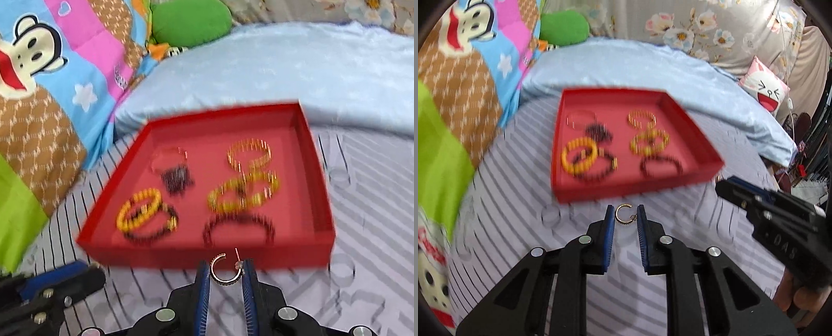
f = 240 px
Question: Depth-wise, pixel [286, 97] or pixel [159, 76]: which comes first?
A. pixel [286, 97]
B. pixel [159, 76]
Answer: A. pixel [286, 97]

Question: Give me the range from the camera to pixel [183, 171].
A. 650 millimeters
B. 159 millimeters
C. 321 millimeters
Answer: C. 321 millimeters

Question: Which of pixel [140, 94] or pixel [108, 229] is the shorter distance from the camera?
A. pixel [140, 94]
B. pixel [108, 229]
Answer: B. pixel [108, 229]

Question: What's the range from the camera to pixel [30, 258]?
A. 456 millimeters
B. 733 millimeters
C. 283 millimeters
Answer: C. 283 millimeters

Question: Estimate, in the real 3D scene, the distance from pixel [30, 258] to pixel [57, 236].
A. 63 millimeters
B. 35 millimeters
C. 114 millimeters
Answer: A. 63 millimeters

